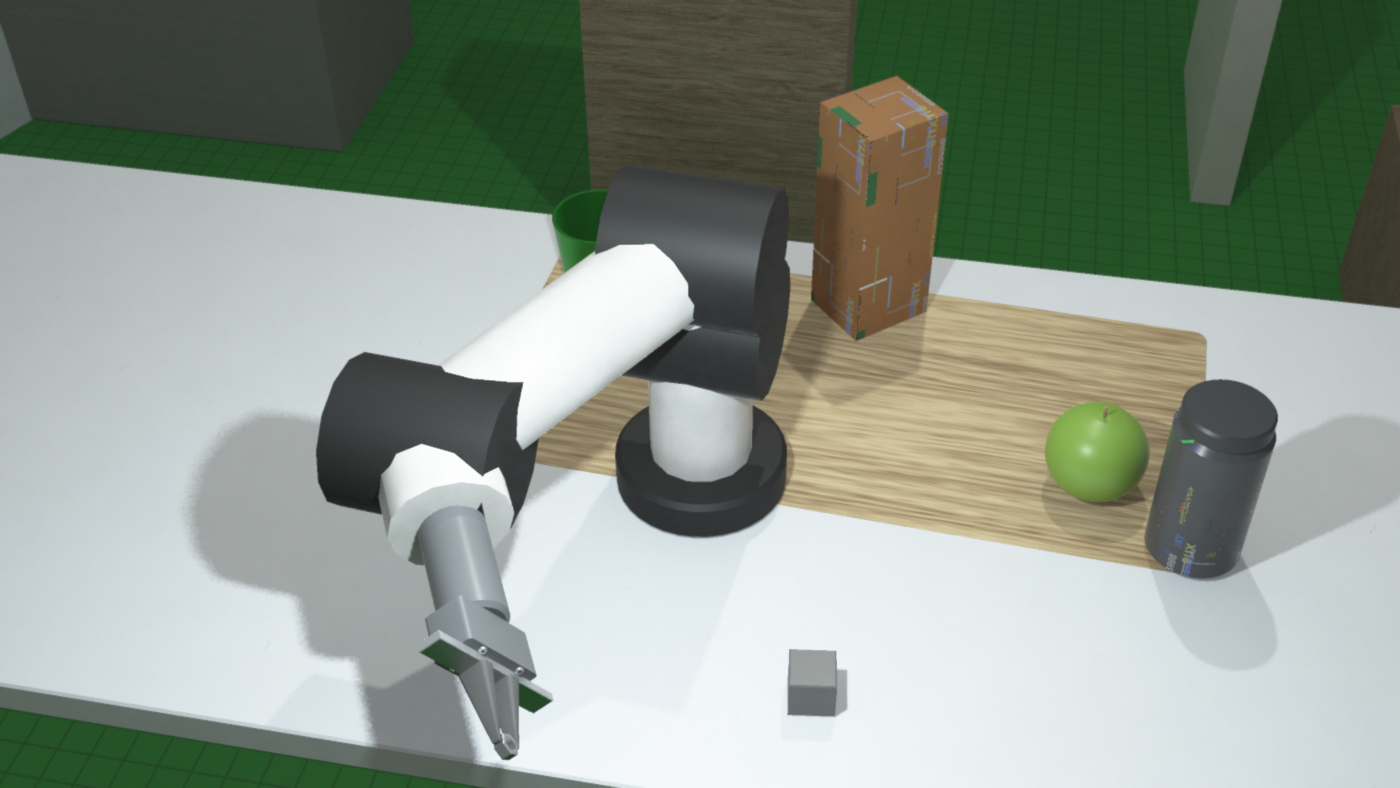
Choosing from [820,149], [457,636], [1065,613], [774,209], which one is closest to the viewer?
[457,636]

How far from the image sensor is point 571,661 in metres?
1.155

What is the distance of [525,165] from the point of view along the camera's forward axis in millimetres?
3293

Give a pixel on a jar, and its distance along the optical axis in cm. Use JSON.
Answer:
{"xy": [1211, 478], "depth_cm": 113.5}

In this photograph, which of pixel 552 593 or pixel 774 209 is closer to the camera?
pixel 774 209

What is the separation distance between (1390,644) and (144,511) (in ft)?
3.069

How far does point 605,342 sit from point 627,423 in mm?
239

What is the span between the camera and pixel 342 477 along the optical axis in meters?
1.019

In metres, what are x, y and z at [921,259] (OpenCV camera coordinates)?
(0.190, -0.116, 1.398)

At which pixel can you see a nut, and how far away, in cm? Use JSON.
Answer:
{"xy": [506, 747], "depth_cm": 89.1}

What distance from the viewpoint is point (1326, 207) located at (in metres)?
3.165

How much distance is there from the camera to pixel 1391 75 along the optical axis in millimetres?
3530

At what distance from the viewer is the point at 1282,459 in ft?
4.275

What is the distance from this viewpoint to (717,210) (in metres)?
1.078

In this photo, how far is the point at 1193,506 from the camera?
1.158 metres

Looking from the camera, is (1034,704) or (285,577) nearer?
(1034,704)

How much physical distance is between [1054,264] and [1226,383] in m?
1.916

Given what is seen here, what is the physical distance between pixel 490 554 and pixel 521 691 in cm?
8.5

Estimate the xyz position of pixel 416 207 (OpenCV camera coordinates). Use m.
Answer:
(-0.274, -0.180, 1.572)
